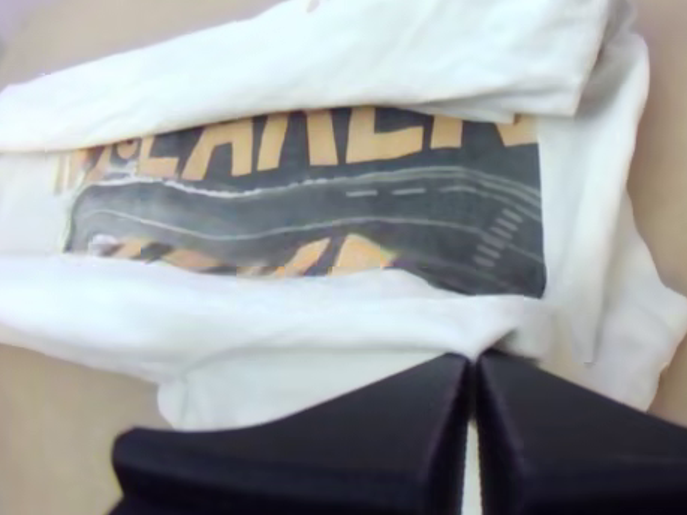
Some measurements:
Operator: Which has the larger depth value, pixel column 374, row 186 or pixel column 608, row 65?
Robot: pixel column 374, row 186
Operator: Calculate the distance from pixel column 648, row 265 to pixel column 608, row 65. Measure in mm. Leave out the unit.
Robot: 103
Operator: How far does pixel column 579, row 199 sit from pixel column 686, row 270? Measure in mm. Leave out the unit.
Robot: 64
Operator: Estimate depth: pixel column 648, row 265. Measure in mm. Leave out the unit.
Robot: 192
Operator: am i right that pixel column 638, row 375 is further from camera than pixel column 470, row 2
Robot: no
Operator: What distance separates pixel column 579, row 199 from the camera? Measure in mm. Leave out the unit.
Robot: 202
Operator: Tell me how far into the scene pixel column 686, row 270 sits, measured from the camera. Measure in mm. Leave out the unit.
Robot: 198
